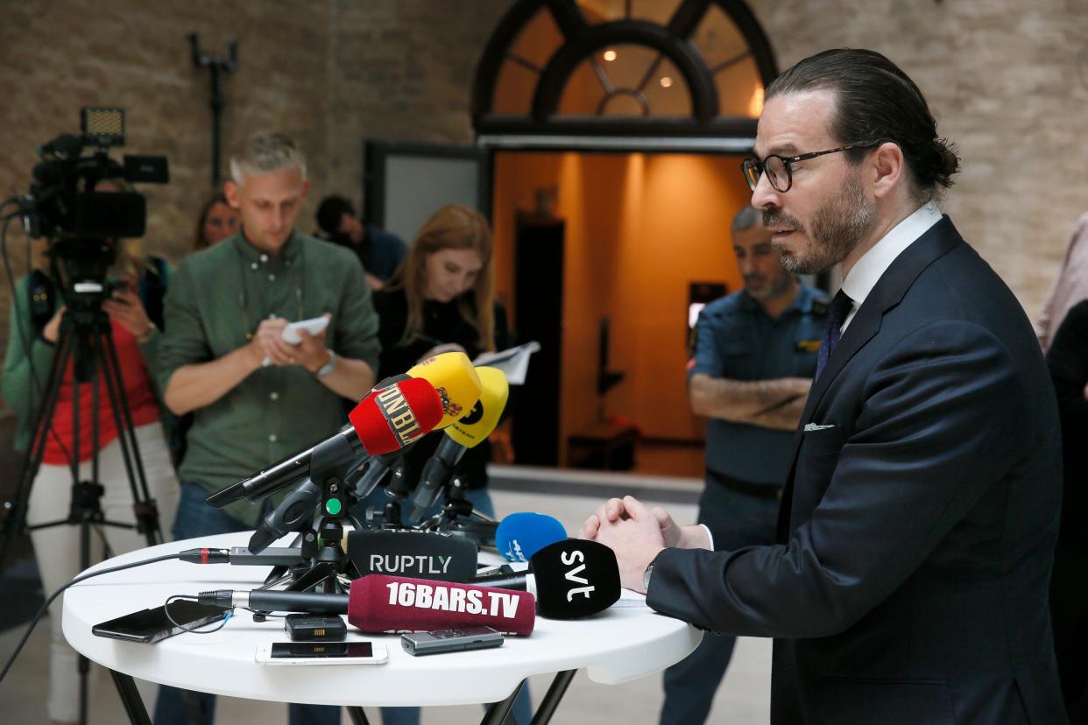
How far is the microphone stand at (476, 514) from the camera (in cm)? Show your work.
Edge pixels: (430, 514), (495, 514)
True span across the view ≈ 12.1 cm
Span in pixels = 495 − 430 = 65 px
Focal length ≈ 1110 px
Distance = focal length × true span / span in pixels = 1110 × 12.1 / 65 = 206.6 cm
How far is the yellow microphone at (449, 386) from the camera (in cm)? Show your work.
Edge pixels: (434, 356), (462, 417)
True span across the view ≈ 10.5 cm
Span in pixels = √((462 − 434)² + (417 − 356)²) = 67 px
Distance = focal length × true span / span in pixels = 1110 × 10.5 / 67 = 174.0 cm
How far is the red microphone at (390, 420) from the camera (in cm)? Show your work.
Edge pixels: (356, 435), (437, 390)
True span across the view ≈ 13.3 cm
Span in pixels = √((437 − 356)² + (435 − 390)²) = 93 px
Distance = focal length × true span / span in pixels = 1110 × 13.3 / 93 = 158.7 cm
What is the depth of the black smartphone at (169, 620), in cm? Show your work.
Edge pixels: (92, 632), (230, 610)
True span across the view ≈ 18.9 cm
Span in pixels = √((230 − 92)² + (632 − 610)²) = 140 px
Distance = focal length × true span / span in pixels = 1110 × 18.9 / 140 = 149.8 cm
